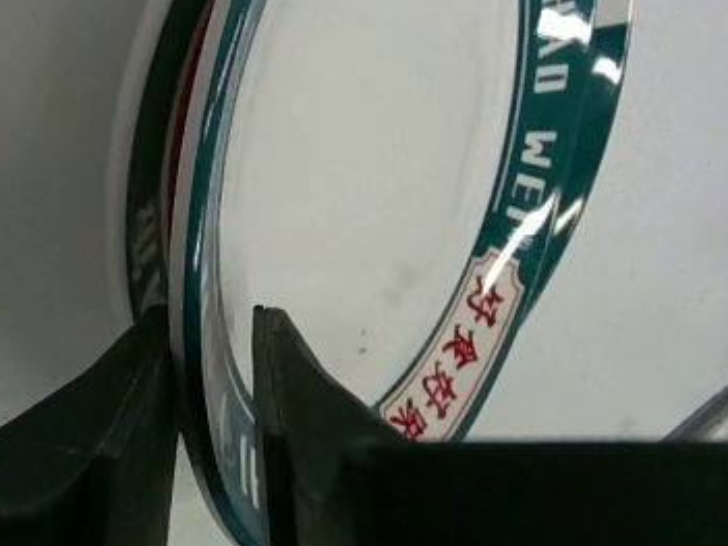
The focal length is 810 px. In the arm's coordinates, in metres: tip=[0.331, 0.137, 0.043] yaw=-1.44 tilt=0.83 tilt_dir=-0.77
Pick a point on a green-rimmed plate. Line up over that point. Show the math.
Green-rimmed plate: pixel (409, 144)
Where the gripper would land: (87, 247)
Offset right in the picture ≈ 0.104 m
Offset up in the picture ≈ 0.003 m
Picture right, in the arm's axes = (cos(yaw), sin(yaw)) = (cos(-1.44), sin(-1.44)) = (0.130, -0.991)
Picture up, in the arm's axes = (-sin(yaw), cos(yaw)) = (0.991, 0.130)
Move = offset right × picture right + offset up × picture up = 0.104 × (0.130, -0.991) + 0.003 × (0.991, 0.130) = (0.016, -0.103) m
New position = tip + move = (0.331, 0.137) + (0.016, -0.103) = (0.347, 0.034) m
Length of the move = √(0.016² + (-0.103)²) = 0.104 m
Lined up already (within 0.02 m)? 0.104 ≥ 0.02, so no
